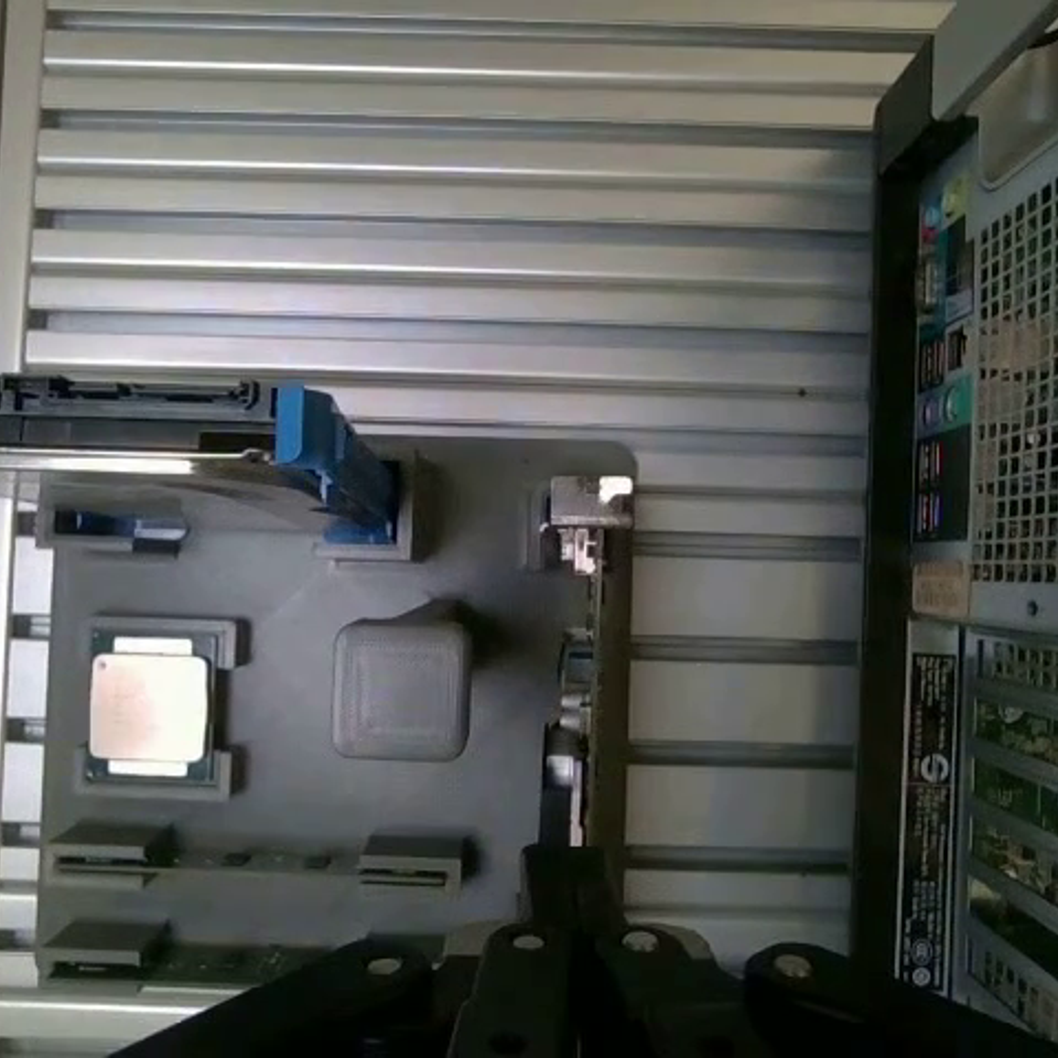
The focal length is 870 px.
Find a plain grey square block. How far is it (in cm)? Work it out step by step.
Position in the image: (402, 666)
Edges: (402, 616), (402, 759)
Apparent size = 759 - 616 = 143 px
Actual size ~ 3.0 cm
Distance from the camera = focal length * actual size / apparent size = 870 * 3.0 / 143 = 18.3 cm
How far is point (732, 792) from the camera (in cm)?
32.3
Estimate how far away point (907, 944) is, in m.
0.303
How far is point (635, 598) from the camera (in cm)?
32.7
